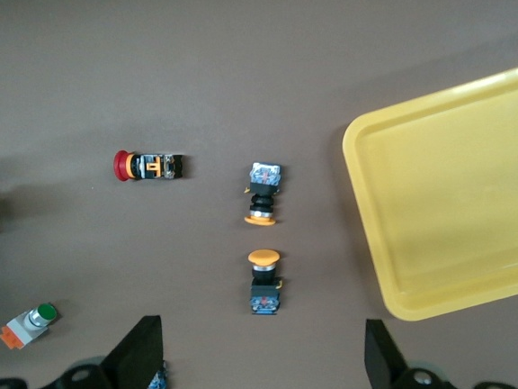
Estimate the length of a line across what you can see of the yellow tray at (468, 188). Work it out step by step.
Actual span ≈ 26.9 cm
Edges: (455, 87), (510, 296)
Span in the image = √((510 − 455)² + (296 − 87)²) = 216 px
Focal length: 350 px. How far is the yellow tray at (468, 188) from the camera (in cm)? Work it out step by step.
Depth = focal length × actual span ÷ span in the image = 350 × 26.9 ÷ 216 = 43.6 cm
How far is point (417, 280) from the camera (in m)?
0.459
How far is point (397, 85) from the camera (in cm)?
42.9
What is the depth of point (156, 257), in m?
0.470
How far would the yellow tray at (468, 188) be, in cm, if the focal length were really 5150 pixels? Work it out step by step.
Depth = focal length × actual span ÷ span in the image = 5150 × 26.9 ÷ 216 = 641.4 cm
